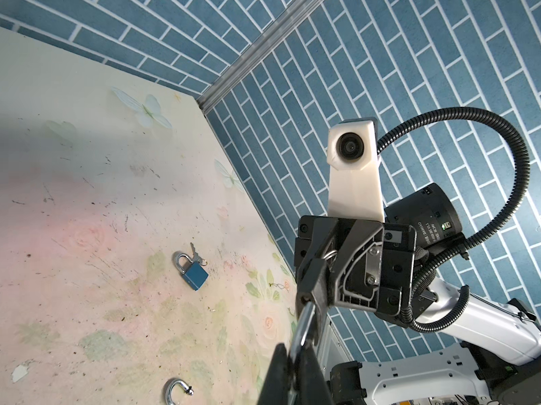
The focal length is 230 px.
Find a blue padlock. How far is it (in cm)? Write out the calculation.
Pixel: (193, 273)
Opposite edges: (182, 252), (202, 284)
Size in the image = √((202 - 182)² + (284 - 252)²) = 38 px
Physical size ≈ 6.4 cm
Distance = focal length × physical size / size in the image = 230 × 6.4 / 38 = 38.7 cm
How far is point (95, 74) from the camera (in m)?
0.414
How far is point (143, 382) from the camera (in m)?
0.279
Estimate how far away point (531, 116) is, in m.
0.519
